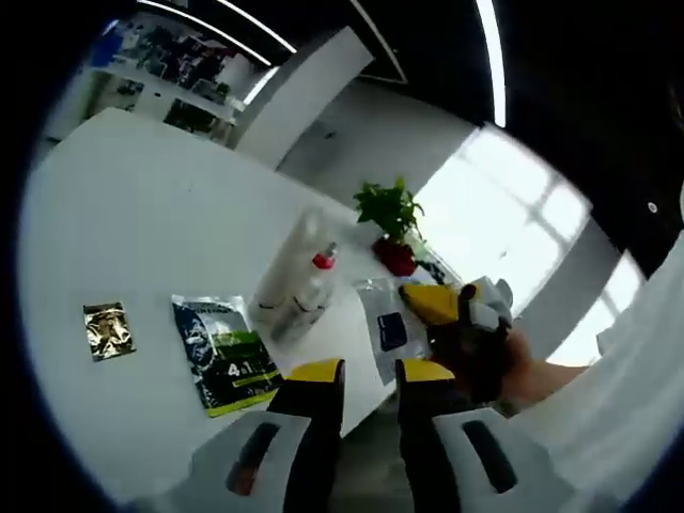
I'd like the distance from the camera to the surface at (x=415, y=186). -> 8.0 ft.
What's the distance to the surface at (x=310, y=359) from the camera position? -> 1.0 ft.
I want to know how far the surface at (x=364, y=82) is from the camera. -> 9.3 ft.
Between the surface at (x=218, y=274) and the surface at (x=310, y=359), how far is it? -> 0.7 ft.
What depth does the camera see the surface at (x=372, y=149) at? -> 8.8 ft.
